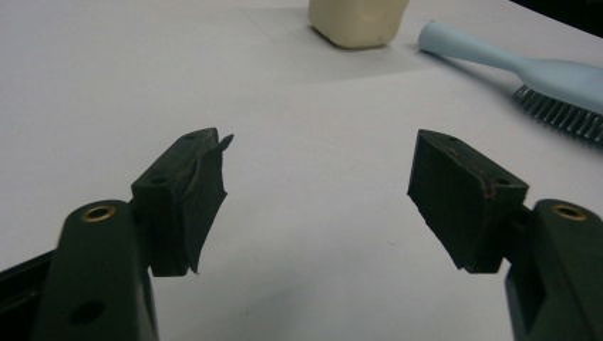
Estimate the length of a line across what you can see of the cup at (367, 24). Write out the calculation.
True span ≈ 9.3 cm
Edges: (310, 24), (400, 24)
Apparent span = 400 - 310 = 90 px
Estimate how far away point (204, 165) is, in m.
0.091
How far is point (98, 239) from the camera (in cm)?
6.3
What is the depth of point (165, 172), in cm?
7.7
